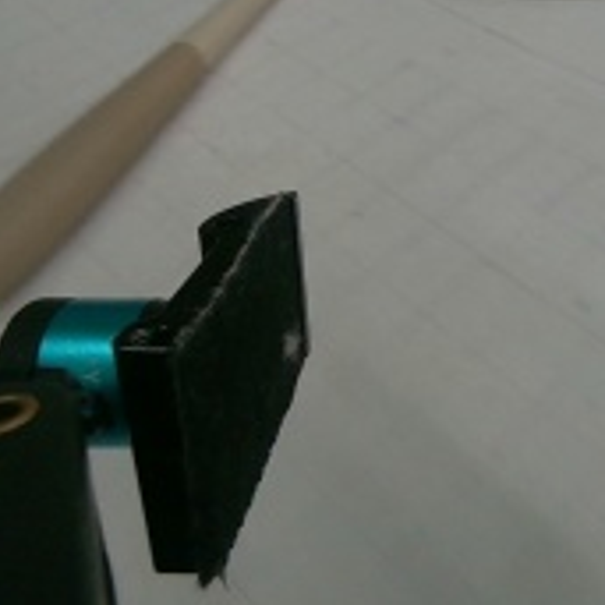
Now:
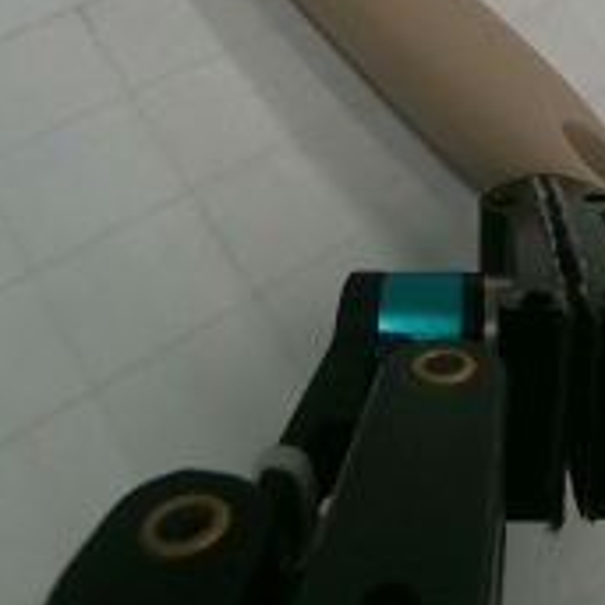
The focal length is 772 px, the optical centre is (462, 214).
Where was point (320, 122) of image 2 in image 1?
hidden
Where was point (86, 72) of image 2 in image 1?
hidden
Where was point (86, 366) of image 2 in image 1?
hidden
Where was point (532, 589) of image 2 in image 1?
out of view
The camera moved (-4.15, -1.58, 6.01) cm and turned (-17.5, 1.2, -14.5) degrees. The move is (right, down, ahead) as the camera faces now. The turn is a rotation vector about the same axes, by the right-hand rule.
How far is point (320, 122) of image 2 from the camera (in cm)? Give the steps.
In image 1: hidden, so can't triangulate
Depth: about 12.2 cm
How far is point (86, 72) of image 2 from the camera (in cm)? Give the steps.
In image 1: hidden, so can't triangulate
Depth: about 12.0 cm
